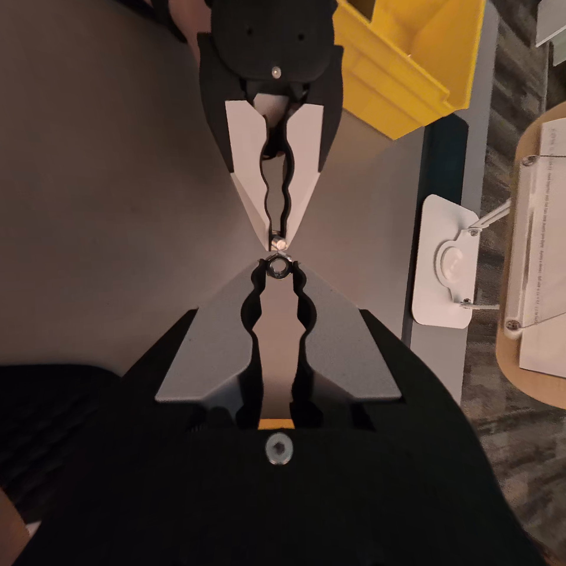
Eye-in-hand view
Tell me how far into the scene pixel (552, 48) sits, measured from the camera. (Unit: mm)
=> 2194
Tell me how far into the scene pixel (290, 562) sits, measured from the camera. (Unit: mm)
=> 37
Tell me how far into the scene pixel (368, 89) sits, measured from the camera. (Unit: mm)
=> 296
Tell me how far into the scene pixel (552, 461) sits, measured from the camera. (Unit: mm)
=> 2213
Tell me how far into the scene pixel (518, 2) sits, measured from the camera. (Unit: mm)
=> 1953
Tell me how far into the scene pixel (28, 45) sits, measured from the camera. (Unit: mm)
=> 205
